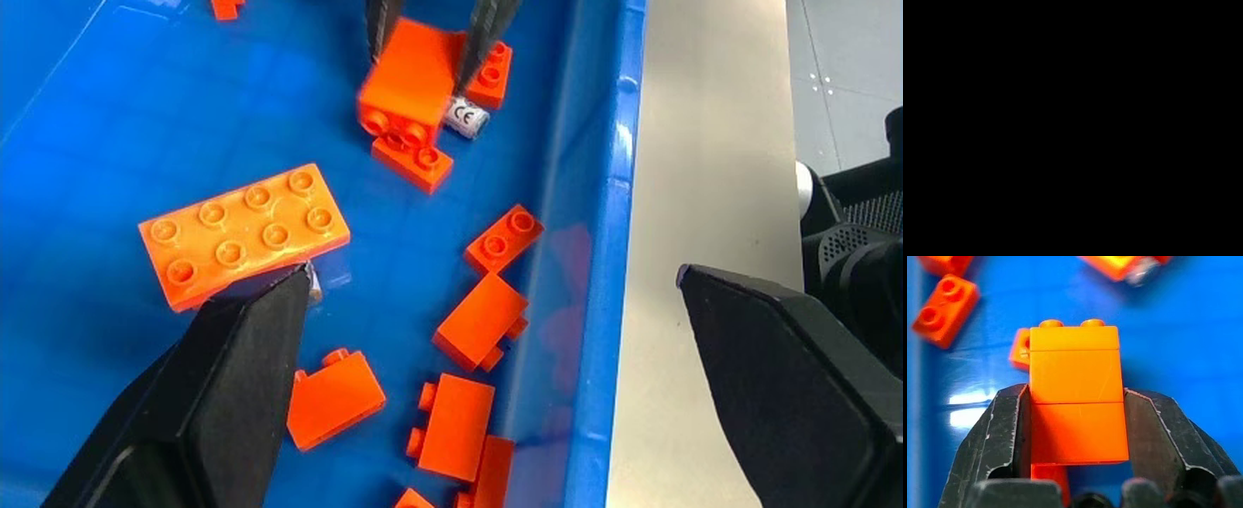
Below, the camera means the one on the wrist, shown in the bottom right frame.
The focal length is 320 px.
> How do point 1002,458 and the orange block at pixel 1076,394 compare, which is closer to the camera?
point 1002,458
> What distance is point 1013,379 from the camera at (m)? Just the number.
0.129
> Give me the depth of point 1141,392. (in m) Just the number.
0.099
> distance the orange block at pixel 1076,394 and point 1213,413
(in m) Just the number.
0.065
